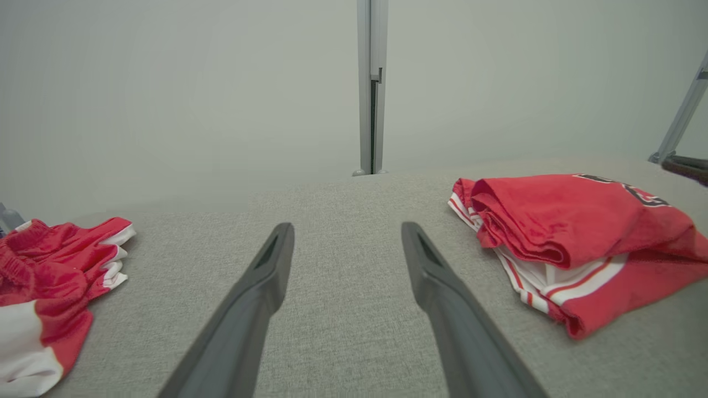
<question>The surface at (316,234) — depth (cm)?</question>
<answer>Depth: 29.0 cm.</answer>
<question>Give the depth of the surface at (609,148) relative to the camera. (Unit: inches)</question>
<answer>About 32.3 in.</answer>
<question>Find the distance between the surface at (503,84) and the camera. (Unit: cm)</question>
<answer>About 67.7 cm from the camera.</answer>
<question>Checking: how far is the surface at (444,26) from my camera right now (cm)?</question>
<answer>Roughly 59.5 cm.</answer>
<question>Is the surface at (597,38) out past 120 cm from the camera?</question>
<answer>No</answer>
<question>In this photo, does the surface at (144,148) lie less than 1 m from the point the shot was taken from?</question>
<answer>Yes</answer>
